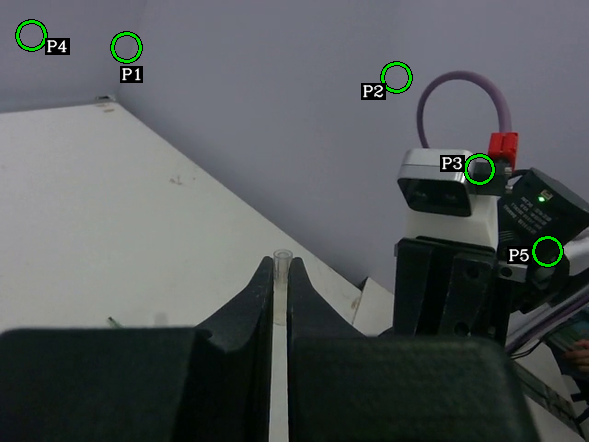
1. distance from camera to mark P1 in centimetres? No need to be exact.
79 centimetres
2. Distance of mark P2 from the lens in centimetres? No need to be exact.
65 centimetres
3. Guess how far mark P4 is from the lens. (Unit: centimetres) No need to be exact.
59 centimetres
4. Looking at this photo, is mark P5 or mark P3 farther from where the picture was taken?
mark P5
